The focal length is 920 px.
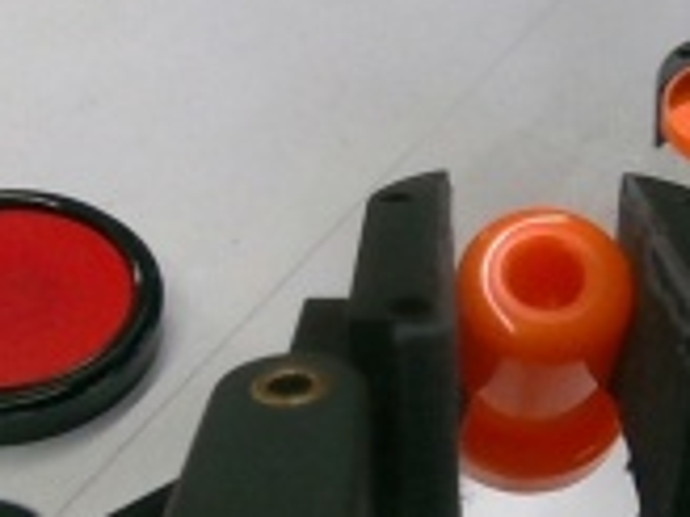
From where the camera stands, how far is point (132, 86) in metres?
0.300

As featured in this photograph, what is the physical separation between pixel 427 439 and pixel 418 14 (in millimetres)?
297

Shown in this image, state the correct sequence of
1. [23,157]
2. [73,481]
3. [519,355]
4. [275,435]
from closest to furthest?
[275,435] < [519,355] < [73,481] < [23,157]

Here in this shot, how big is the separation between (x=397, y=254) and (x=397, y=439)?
0.064ft

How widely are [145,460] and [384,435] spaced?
0.136 m

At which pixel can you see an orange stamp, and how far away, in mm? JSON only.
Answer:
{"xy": [540, 342], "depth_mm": 94}

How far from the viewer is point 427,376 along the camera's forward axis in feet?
0.260

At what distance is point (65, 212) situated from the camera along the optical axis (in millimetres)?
238

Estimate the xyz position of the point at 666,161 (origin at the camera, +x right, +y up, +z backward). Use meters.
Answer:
(0.114, 0.034, -0.314)

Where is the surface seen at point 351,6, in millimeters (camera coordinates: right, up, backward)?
(4, 93, -352)

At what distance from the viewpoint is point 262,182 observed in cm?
27.6

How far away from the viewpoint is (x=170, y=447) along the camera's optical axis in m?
0.208

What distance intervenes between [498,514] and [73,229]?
0.408 ft

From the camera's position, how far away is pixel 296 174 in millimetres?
281

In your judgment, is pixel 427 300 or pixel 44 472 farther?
pixel 44 472

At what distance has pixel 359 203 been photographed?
275 millimetres

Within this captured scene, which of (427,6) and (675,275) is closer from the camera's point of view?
(675,275)

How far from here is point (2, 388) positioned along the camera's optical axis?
0.201m
